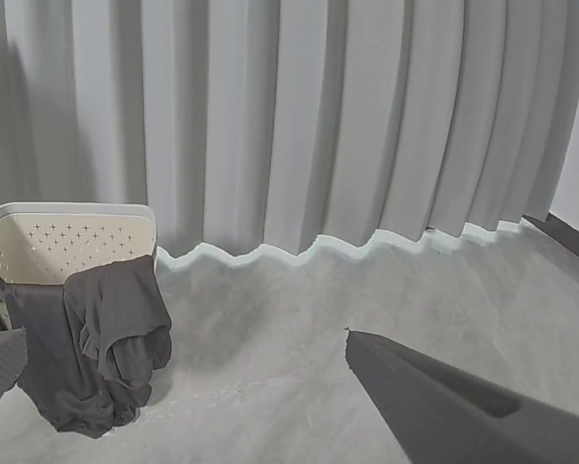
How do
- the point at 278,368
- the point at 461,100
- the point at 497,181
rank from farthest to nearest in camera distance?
the point at 497,181 → the point at 461,100 → the point at 278,368

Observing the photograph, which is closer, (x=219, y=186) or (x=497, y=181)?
(x=219, y=186)

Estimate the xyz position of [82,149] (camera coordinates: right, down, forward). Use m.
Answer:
(-0.635, -0.243, 0.919)

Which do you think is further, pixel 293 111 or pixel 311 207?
pixel 311 207

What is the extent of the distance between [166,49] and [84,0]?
284 mm

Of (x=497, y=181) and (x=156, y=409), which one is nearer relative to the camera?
(x=156, y=409)

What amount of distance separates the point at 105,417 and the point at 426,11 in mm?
1358

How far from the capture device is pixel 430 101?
1.110 metres

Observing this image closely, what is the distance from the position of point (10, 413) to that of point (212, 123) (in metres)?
0.917

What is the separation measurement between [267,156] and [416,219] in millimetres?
635

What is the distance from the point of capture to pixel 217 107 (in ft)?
3.114

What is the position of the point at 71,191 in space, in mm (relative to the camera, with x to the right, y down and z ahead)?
(-683, -112, 946)

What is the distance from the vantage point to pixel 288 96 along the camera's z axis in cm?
98.6

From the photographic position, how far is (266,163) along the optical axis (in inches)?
41.97

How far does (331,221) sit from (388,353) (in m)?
1.190

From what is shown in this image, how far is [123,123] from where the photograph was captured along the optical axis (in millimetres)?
860

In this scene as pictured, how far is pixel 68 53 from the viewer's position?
759mm

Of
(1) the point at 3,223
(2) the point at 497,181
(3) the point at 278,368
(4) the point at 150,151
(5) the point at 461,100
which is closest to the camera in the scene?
(1) the point at 3,223

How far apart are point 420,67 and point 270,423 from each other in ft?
3.522

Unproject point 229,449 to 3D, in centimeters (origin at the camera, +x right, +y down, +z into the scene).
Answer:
(-9.1, 42.9, 64.1)

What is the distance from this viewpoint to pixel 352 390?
81.1 cm

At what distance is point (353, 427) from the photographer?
72.9 cm

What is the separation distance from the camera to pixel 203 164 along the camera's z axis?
1037 millimetres
